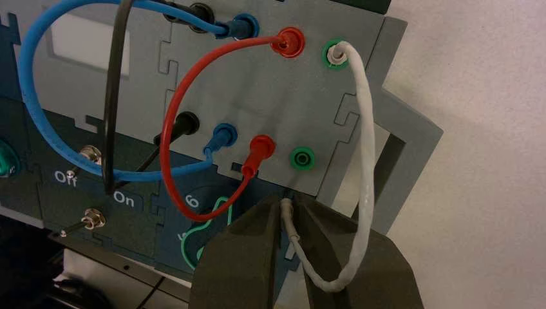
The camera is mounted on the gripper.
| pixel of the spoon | Not in frame |
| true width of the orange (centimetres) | No orange visible |
